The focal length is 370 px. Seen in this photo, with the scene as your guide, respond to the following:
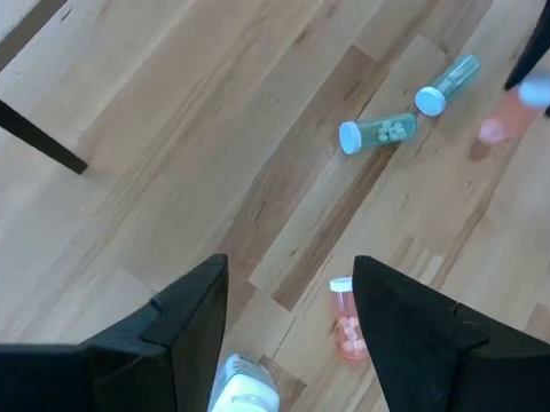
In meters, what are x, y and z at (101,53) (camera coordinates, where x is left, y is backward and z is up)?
(0.146, -0.306, 0.129)

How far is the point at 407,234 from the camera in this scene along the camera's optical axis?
1.059 feet

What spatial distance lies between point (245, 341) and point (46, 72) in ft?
0.896

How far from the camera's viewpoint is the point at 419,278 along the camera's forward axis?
0.319 meters

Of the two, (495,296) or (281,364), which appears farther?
(495,296)

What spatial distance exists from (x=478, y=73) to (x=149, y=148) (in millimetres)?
308

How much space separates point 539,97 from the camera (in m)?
0.245

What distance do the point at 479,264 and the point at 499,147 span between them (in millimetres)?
111

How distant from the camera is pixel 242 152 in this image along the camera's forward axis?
1.024 ft

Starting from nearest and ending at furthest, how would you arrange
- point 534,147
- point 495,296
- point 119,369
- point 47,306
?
point 119,369, point 47,306, point 495,296, point 534,147

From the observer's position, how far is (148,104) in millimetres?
306

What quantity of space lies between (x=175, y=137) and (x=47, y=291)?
0.156 metres

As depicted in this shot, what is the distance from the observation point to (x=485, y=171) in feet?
1.117

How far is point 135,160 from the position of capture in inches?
11.77

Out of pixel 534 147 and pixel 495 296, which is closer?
pixel 495 296

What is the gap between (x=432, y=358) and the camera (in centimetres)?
6.7

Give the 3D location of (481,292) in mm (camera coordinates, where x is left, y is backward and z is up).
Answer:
(-179, -325, -75)
